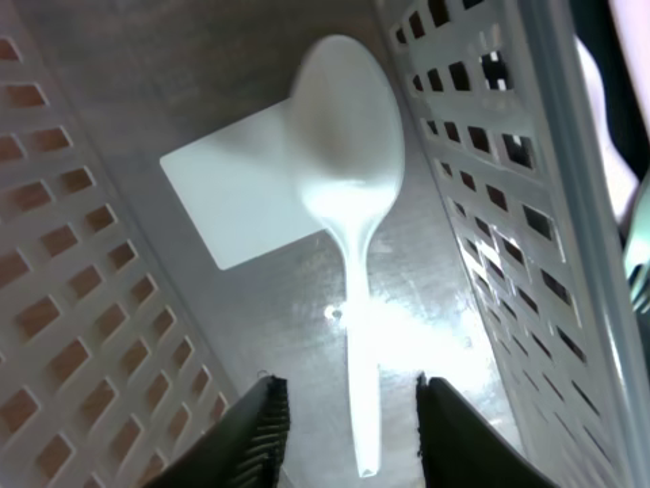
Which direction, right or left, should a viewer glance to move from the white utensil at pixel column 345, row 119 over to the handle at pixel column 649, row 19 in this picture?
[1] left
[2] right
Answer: [2] right
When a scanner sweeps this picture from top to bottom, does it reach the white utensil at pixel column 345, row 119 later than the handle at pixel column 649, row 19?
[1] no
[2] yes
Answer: [2] yes
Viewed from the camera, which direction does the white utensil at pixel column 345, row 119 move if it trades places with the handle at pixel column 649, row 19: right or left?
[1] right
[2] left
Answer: [1] right
